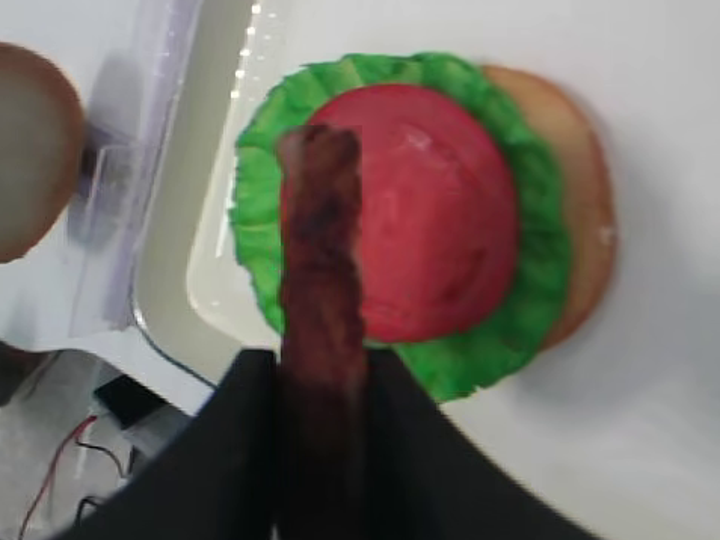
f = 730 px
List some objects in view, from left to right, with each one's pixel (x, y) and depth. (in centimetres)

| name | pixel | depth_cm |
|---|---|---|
| red toy tomato slice | [438, 242] | 22.8 |
| brown toy bread bun | [589, 208] | 21.9 |

